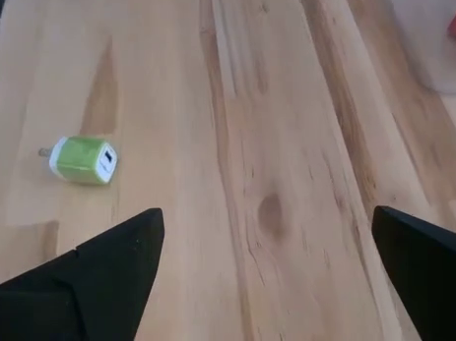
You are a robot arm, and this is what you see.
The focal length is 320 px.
Prompt: Is the green charger at a distance of less than 0.3 meters from the tips of the gripper fingers?
Response: Yes.

